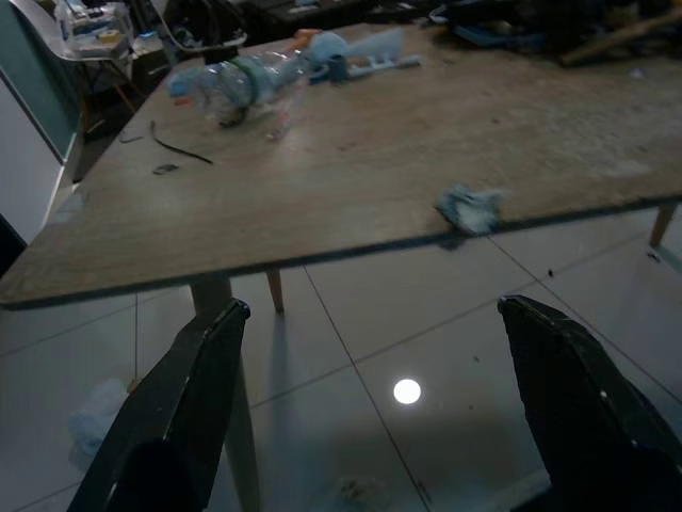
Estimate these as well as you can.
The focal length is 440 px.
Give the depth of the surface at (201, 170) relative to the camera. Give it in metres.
0.507 metres
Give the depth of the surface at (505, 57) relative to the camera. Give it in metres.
0.601 metres
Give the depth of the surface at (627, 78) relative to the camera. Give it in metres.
0.487 metres
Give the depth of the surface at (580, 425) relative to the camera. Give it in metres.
0.075 metres
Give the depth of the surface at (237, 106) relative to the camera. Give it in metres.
0.585 metres
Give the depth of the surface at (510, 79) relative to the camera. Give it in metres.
0.541 metres
